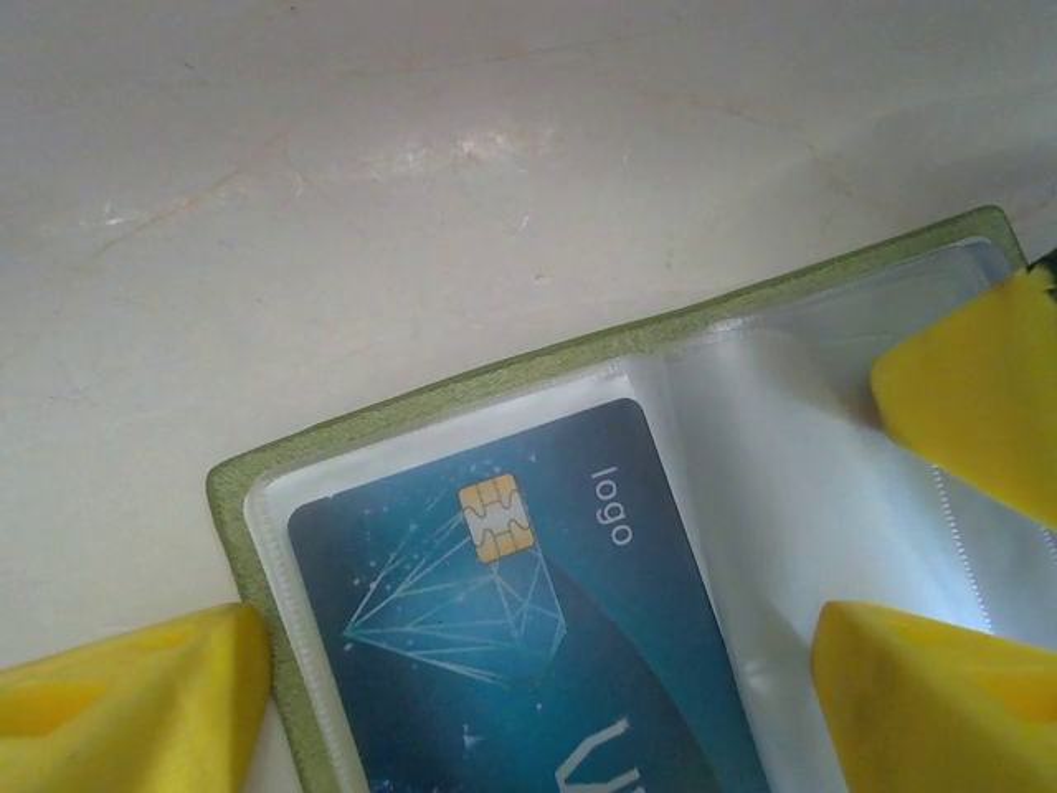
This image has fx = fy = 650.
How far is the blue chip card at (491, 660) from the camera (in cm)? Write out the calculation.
True size ≈ 5.6 cm
Endpoints: (344, 709), (705, 590)
Size in pixels = √((705 - 344)² + (709 - 590)²) = 380 px
Depth = focal length · true size / size in pixels = 650 · 5.6 / 380 = 9.6 cm
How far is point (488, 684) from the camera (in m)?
0.09
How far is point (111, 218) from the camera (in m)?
0.10
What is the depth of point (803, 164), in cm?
12.6
